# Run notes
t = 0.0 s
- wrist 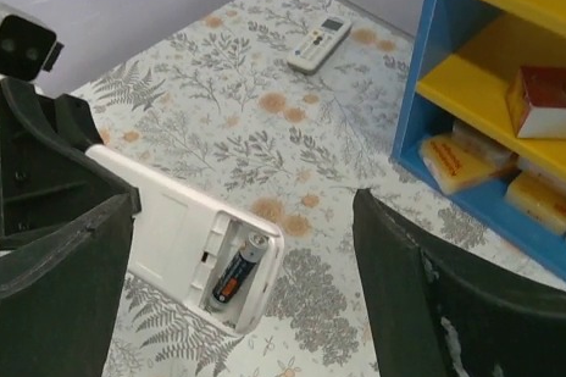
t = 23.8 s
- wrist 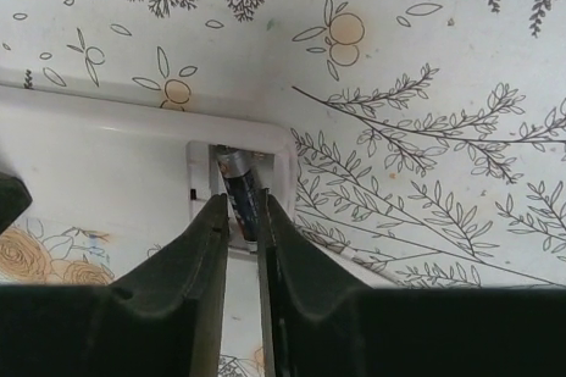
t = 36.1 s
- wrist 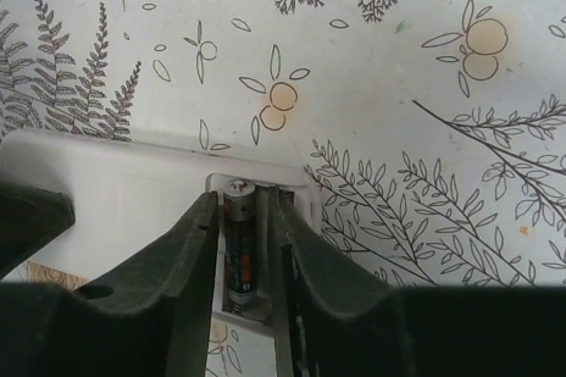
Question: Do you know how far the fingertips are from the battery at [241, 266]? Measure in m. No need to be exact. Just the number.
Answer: 0.02

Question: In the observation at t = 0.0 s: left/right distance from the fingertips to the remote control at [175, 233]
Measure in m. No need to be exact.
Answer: left 0.03

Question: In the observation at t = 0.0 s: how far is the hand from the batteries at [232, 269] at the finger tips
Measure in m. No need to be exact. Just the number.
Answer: 0.08

